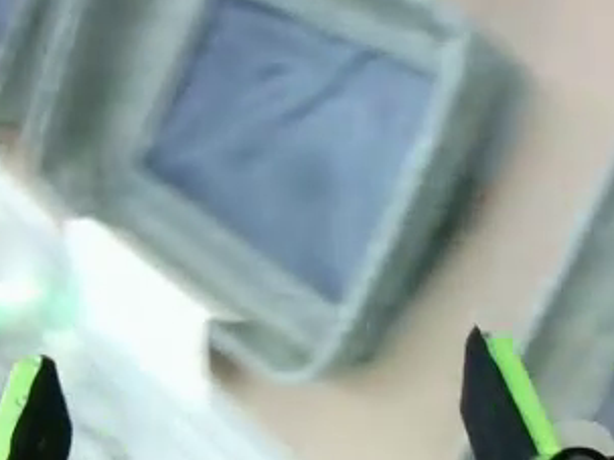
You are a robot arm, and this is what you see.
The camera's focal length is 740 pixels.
* **more distant of the point at (309, 276) / the point at (329, 359):** point at (309, 276)
* **measured depth of the point at (73, 116) (m):** 0.501
* **depth reading for the point at (576, 161) (m):** 0.405
* **distance from camera to the point at (479, 294) (m):** 0.423
* **est. distance the point at (73, 116) to the point at (576, 161) (m):** 0.338
* **the point at (329, 359)–the point at (392, 456) distance (m):** 0.102
* **estimated depth of the point at (392, 456) (m):** 0.437
